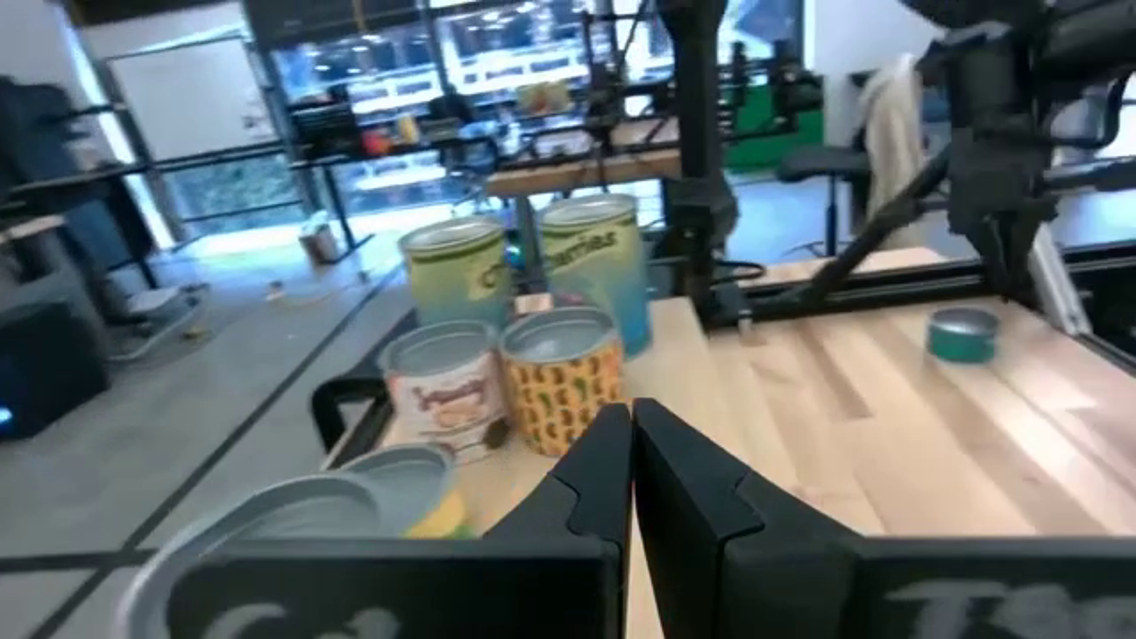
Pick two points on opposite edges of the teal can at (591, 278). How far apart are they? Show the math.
Actual size ≈ 6.2 cm
Endpoints: (549, 285), (646, 271)
Size in the image = √((646 − 549)² + (285 − 271)²) = 98 px
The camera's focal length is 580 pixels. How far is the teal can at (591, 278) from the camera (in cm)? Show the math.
Distance from the camera = focal length × actual size ÷ size in the image = 580 × 6.2 ÷ 98 = 36.7 cm
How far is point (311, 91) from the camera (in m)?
4.289
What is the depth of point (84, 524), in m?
1.928
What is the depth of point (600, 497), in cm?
6.8
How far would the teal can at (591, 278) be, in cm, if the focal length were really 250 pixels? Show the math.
Distance from the camera = focal length × actual size ÷ size in the image = 250 × 6.2 ÷ 98 = 15.8 cm
